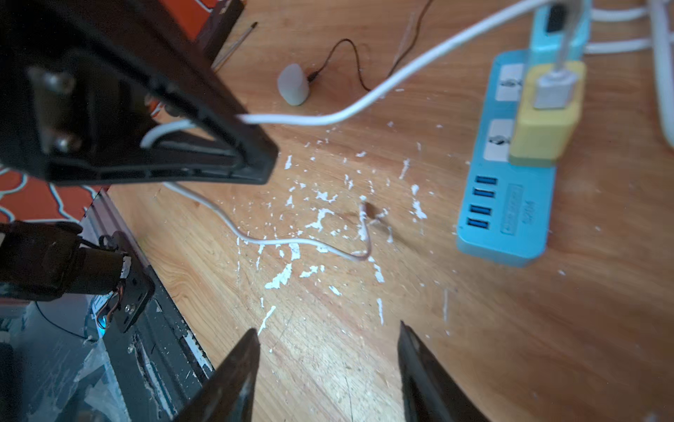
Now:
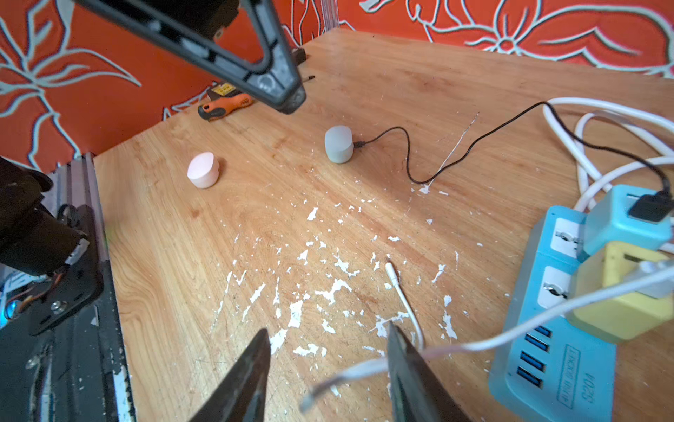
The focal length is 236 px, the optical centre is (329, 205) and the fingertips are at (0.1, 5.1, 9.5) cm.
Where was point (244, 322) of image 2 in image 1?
[258, 270]
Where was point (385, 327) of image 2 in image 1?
[366, 231]
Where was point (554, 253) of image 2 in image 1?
[499, 104]
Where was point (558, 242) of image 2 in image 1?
[503, 91]
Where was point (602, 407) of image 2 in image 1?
[540, 223]
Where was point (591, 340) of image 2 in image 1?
[533, 171]
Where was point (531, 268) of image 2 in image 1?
[478, 128]
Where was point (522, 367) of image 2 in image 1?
[472, 217]
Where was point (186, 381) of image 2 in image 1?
[231, 324]
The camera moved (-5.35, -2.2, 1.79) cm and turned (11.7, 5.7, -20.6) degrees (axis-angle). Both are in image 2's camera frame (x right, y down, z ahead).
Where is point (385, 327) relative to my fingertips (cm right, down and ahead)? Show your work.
Match in image 1: (366, 231)
Lens distortion: small
Corrected for the turn = (366, 231) rotated by (-11.7, -5.7, 20.6) degrees = (323, 288)
Disparity in x = 323 - 385 = -62 px
Pixels from centre = 323 - 329 = -6 px
Depth = (focal length * move right - pixels from centre * move ahead) / disparity = (236 * (-5.35) - (-6) * 1.79) / (-62) = (-1262.6 - (-10.74)) / (-62) = -1251.86 / (-62) = 20.2 cm
Right of the camera ≈ 4.8 cm
Down from the camera ≈ 9.7 cm
From the fingertips = (right, down, depth) - fingertips = (4.8, 9.7, 20.2) - (0.1, 5.1, 9.5) = (4.7, 4.6, 10.7) cm
Would the fingertips close on that exact spot? no
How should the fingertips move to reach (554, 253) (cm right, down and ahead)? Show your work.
Match in image 1: (499, 104)
Lens distortion: small
Corrected for the turn = (499, 104) rotated by (-11.7, -5.7, 20.6) degrees = (474, 215)
Disparity in x = 474 - 554 = -80 px
Pixels from centre = 474 - 329 = 145 px
Depth = (focal length * move right - pixels from centre * move ahead) / disparity = (236 * (-5.35) - 145 * 1.79) / (-80) = (-1262.6 - 259.55) / (-80) = -1522.15 / (-80) = 19.0 cm
Right of the camera ≈ 18.2 cm
Down from the camera ≈ 3.6 cm
From the fingertips = (right, down, depth) - fingertips = (18.2, 3.6, 19.0) - (0.1, 5.1, 9.5) = (18.1, -1.5, 9.5) cm
Would the fingertips close on that exact spot? no
